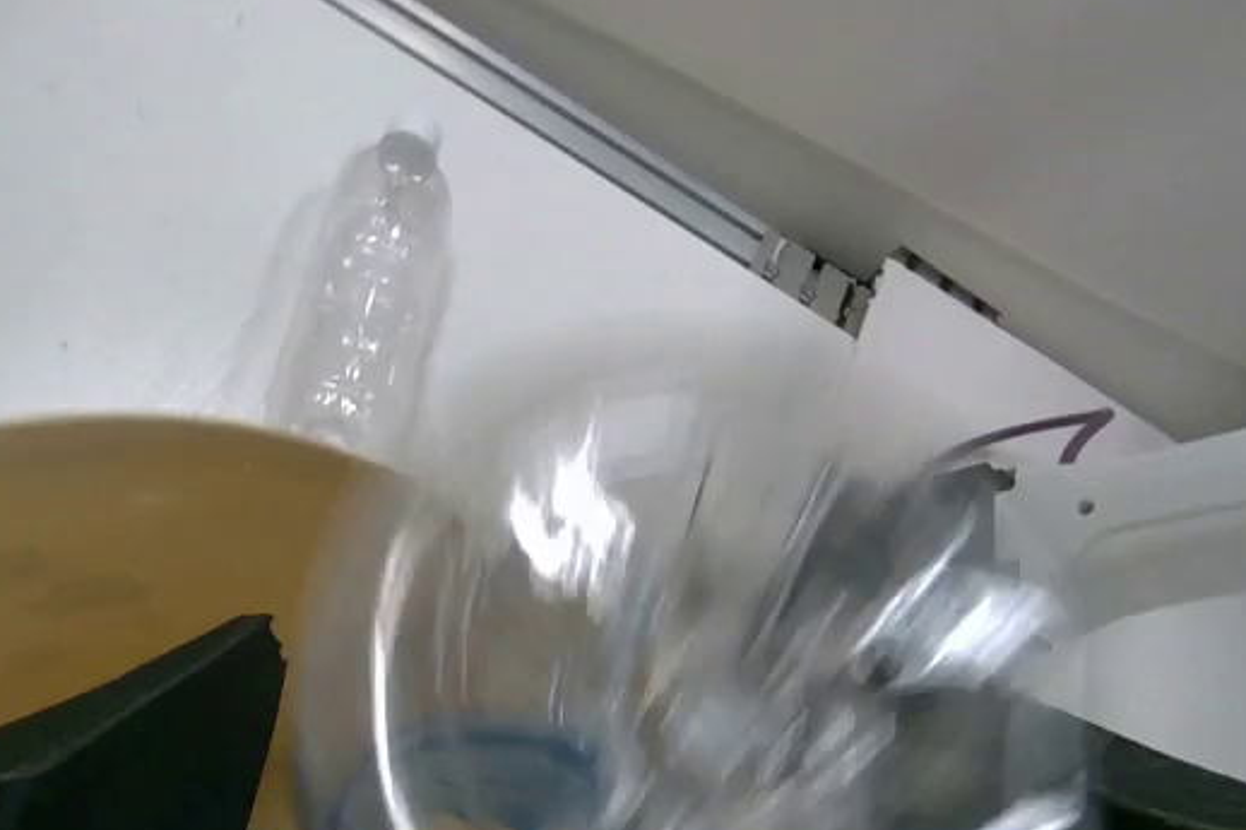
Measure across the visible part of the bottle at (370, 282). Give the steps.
Actual size ≈ 6.9 cm
Endpoints: (308, 264), (438, 303)
Size in pixels = sqrt((438 - 308)^2 + (303 - 264)^2) = 136 px
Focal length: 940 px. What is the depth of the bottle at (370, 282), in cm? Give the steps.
Distance = focal length * actual size / size in pixels = 940 * 6.9 / 136 = 47.7 cm
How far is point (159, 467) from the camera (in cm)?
20.8
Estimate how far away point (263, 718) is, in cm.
14.4
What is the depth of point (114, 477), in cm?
20.7
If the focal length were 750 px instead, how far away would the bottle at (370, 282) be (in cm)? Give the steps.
Distance = focal length * actual size / size in pixels = 750 * 6.9 / 136 = 38.1 cm
